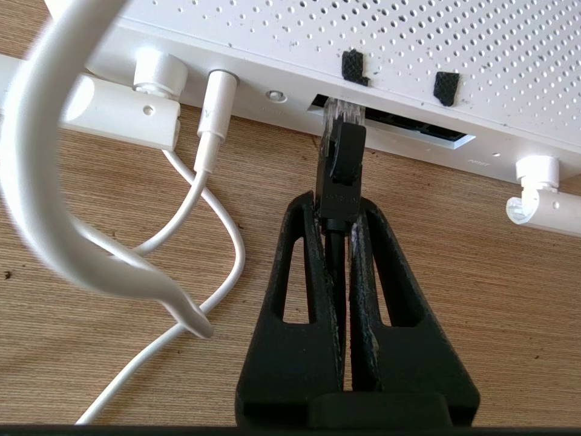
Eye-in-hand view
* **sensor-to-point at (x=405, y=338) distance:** 7.9 cm.
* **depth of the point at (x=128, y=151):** 13.1 cm.
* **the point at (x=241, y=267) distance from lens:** 13.0 cm.
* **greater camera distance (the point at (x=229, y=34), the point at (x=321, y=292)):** The point at (x=229, y=34).
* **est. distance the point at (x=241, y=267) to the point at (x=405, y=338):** 6.5 cm.
